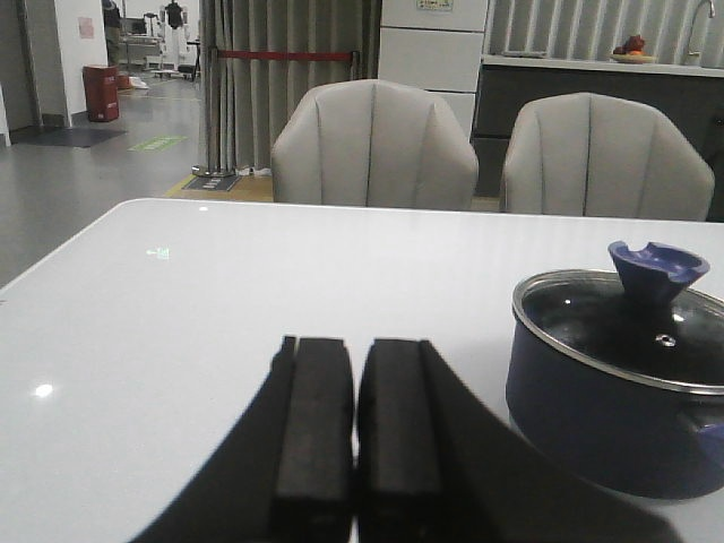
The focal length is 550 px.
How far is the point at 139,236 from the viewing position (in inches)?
28.76

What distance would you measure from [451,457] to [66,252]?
69.0 centimetres

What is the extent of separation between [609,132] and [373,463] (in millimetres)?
1440

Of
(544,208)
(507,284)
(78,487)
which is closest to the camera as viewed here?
(78,487)

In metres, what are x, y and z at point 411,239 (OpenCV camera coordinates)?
(0.068, -0.010, 0.786)

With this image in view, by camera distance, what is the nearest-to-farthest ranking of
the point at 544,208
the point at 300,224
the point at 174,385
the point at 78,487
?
1. the point at 78,487
2. the point at 174,385
3. the point at 300,224
4. the point at 544,208

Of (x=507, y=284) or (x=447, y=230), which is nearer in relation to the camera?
(x=507, y=284)

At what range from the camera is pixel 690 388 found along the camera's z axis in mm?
310

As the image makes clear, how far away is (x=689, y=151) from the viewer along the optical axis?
1.285 metres

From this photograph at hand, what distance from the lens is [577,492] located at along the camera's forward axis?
72 mm

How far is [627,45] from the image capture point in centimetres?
335.3

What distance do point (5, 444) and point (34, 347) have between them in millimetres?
124

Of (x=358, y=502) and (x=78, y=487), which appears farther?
(x=78, y=487)

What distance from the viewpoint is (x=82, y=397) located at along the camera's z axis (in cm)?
41.6

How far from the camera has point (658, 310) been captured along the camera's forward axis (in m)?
0.369

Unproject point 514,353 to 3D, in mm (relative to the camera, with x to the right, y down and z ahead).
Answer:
(110, 78, 404)

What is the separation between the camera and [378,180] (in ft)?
4.544

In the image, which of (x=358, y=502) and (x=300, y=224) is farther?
(x=300, y=224)

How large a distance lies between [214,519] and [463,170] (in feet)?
4.124

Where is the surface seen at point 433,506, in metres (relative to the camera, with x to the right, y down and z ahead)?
(0.010, 0.036, 0.078)

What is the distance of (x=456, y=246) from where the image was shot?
77.2cm

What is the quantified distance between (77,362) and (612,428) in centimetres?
40.3

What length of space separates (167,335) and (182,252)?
0.664 ft
